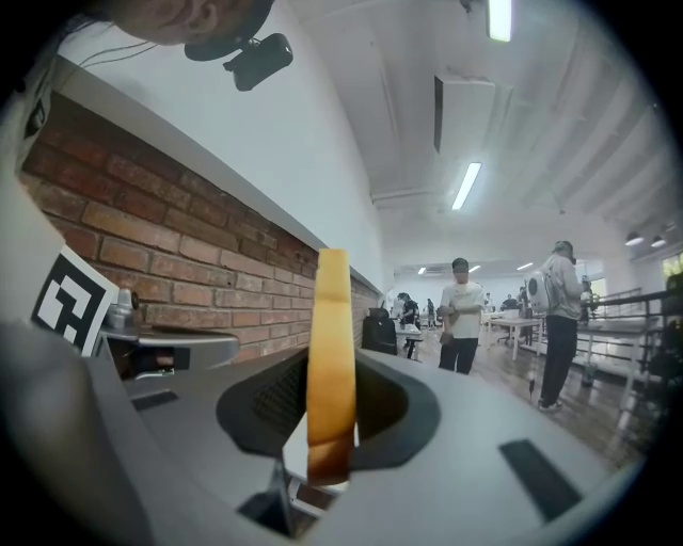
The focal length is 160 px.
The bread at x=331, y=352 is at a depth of 7.8 cm.
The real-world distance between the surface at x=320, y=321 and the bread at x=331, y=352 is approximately 1.9 cm.
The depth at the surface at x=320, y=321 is 8.9 cm.
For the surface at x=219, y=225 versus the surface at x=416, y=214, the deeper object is the surface at x=416, y=214.
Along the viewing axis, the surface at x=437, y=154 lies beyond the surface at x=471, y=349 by 46.9 cm.
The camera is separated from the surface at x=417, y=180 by 226.7 cm.
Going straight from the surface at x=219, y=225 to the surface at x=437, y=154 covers 261.6 cm.
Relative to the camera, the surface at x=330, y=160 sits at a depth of 81.8 cm.
